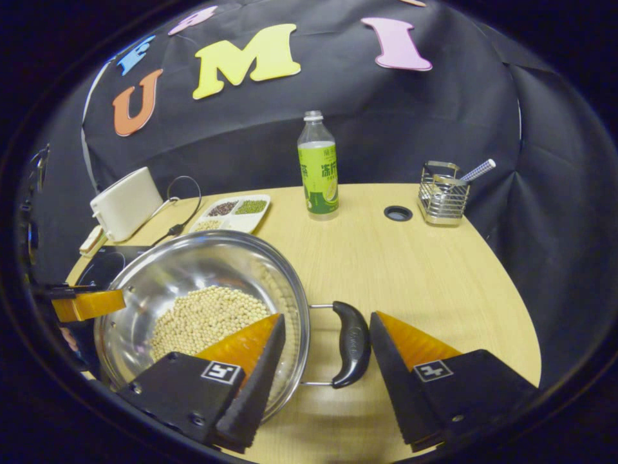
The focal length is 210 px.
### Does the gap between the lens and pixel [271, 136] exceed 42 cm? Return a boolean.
true

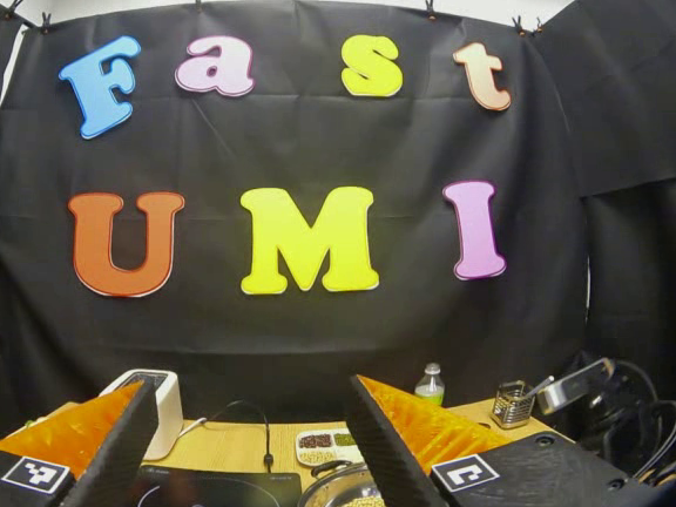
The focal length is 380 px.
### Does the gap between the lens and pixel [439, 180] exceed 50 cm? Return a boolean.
true

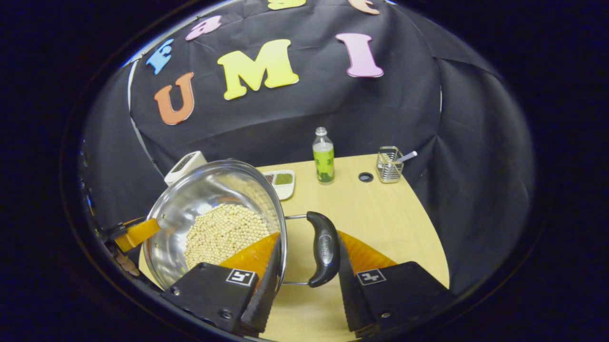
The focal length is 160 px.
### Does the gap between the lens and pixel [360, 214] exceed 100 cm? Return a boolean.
false

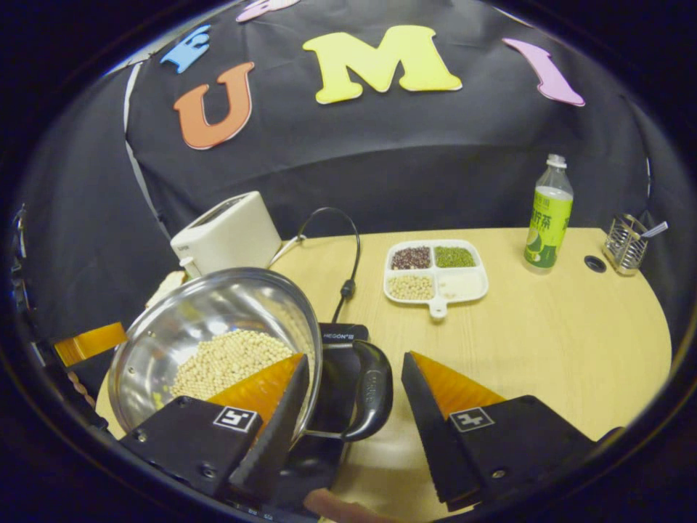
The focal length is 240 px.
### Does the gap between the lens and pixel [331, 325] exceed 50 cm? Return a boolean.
false

